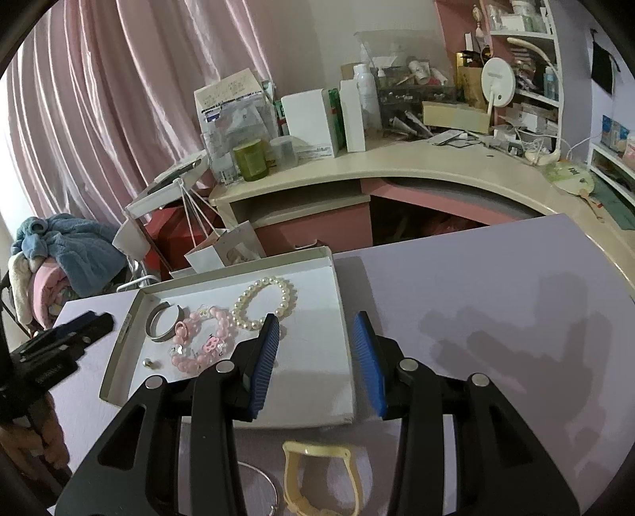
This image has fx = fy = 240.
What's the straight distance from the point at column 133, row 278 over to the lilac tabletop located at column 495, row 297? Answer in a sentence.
A straight line from the point at column 133, row 278 to the lilac tabletop located at column 495, row 297 would be 1016 millimeters long.
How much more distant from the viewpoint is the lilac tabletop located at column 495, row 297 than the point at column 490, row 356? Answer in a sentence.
In this image, the lilac tabletop located at column 495, row 297 is behind the point at column 490, row 356 by roughly 40 millimeters.
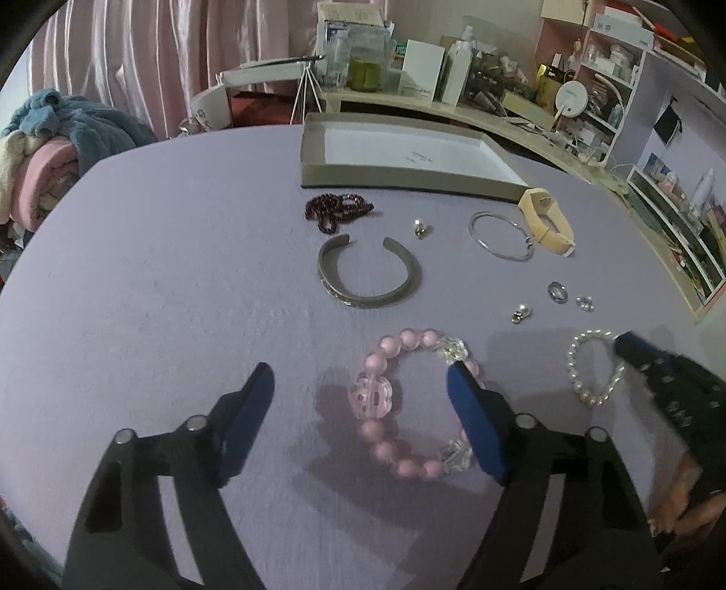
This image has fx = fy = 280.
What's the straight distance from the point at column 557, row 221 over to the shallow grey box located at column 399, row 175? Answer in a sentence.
A straight line from the point at column 557, row 221 to the shallow grey box located at column 399, row 175 would be 194 millimeters long.
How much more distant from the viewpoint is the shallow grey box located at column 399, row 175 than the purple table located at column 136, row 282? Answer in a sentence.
In this image, the shallow grey box located at column 399, row 175 is behind the purple table located at column 136, row 282 by roughly 86 millimeters.
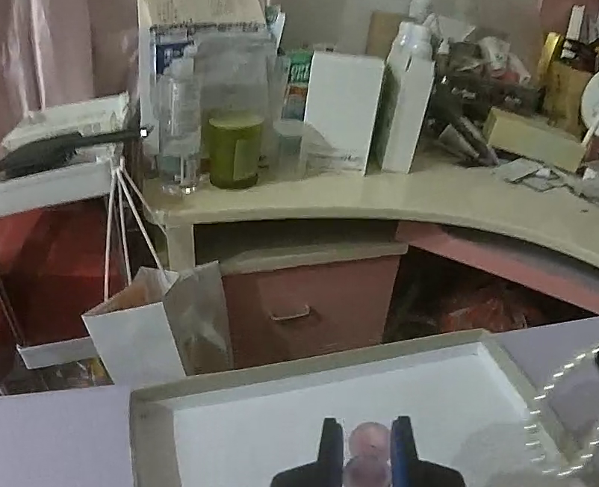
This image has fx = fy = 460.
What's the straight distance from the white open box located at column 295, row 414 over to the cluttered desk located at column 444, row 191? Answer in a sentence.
A straight line from the white open box located at column 295, row 414 to the cluttered desk located at column 444, row 191 would be 514 millimeters long.
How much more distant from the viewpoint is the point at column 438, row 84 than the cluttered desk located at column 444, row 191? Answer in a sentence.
In this image, the point at column 438, row 84 is behind the cluttered desk located at column 444, row 191 by roughly 158 millimeters.
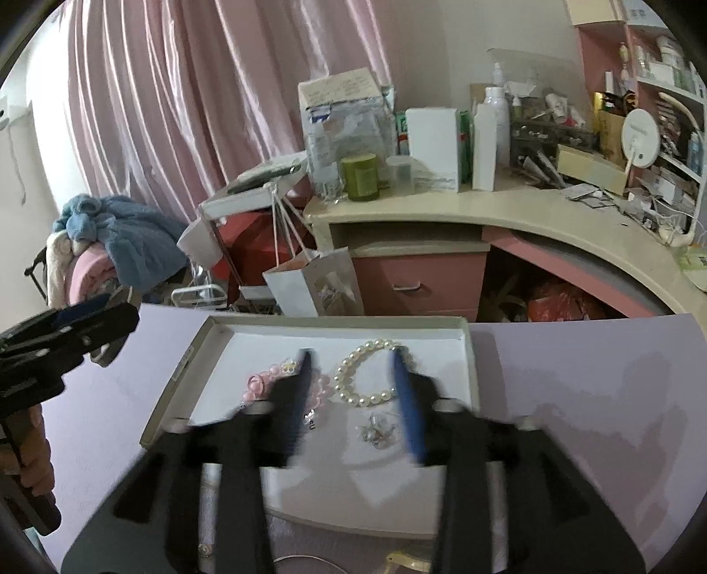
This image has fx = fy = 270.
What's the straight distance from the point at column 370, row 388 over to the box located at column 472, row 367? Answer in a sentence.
A straight line from the point at column 370, row 388 to the box located at column 472, row 367 would be 91 millimeters long.
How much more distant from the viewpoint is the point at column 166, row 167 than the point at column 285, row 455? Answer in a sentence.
In this image, the point at column 166, row 167 is behind the point at column 285, row 455 by roughly 767 millimeters.
